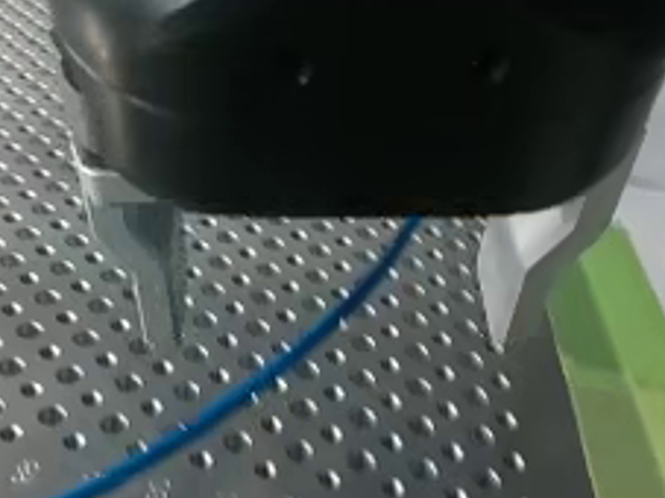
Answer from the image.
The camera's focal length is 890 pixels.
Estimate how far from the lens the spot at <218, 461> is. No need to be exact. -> I'd estimate 27 centimetres.
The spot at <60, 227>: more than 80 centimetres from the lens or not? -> no
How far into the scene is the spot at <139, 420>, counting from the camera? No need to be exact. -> About 28 centimetres.
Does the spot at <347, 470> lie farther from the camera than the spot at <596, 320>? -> no
